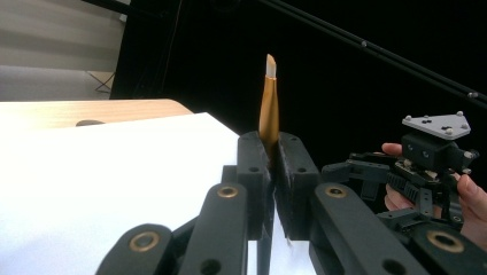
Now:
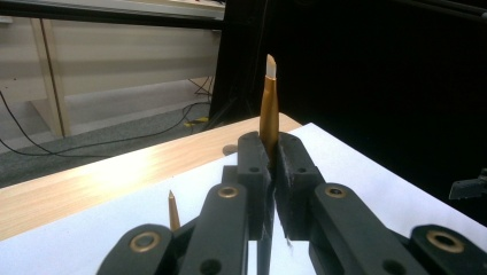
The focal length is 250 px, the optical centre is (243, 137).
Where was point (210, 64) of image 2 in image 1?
[117, 59]
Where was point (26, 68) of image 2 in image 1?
out of view
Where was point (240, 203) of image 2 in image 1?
on the gripper
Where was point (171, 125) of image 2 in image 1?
hidden
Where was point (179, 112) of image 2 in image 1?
hidden
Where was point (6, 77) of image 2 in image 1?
out of view
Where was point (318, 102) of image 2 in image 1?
[228, 108]
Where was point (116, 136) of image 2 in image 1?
out of view
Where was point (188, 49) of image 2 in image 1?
[89, 36]
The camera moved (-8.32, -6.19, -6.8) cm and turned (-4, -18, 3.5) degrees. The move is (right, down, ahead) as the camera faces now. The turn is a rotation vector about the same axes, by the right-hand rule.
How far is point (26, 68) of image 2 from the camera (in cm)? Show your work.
Same point in image 1: out of view, so can't triangulate
Depth ≈ 105.9 cm
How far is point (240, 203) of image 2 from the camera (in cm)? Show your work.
Same point in image 1: it moves with the camera, so can't triangulate
Depth ≈ 6.6 cm
